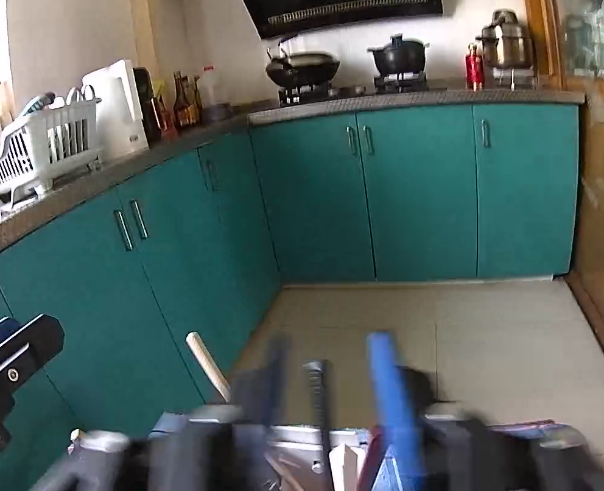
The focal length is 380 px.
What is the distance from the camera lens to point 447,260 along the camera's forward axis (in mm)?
1450

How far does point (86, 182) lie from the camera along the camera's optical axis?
0.70 meters

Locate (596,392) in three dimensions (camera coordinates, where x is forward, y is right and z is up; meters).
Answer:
(0.816, 0.891, -0.454)

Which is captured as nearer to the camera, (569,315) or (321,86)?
(569,315)

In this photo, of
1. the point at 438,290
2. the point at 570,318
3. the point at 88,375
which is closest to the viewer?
the point at 88,375

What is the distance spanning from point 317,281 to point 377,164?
0.59 m

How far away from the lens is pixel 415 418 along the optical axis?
0.250 ft

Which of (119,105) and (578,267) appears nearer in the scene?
(119,105)

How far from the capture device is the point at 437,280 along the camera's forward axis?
1.50m

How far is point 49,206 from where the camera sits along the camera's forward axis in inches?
23.96

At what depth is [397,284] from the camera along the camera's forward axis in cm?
158.5

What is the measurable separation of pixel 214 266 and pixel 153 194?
0.35m

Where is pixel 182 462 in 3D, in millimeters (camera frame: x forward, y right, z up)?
(62, -24, -42)

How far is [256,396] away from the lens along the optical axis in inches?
3.47

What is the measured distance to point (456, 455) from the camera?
0.06 m

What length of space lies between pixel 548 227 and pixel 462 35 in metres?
0.99

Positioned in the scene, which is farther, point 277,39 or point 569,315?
point 277,39

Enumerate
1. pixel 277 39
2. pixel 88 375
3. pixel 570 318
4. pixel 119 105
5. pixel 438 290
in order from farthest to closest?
pixel 277 39, pixel 438 290, pixel 570 318, pixel 119 105, pixel 88 375

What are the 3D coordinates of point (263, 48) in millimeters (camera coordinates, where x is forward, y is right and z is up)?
(1749, -217, 1017)

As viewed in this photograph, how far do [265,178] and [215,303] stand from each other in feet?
1.89

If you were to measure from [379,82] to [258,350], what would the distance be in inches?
46.57

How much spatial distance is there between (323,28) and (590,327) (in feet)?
5.83

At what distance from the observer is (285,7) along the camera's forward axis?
1525 millimetres
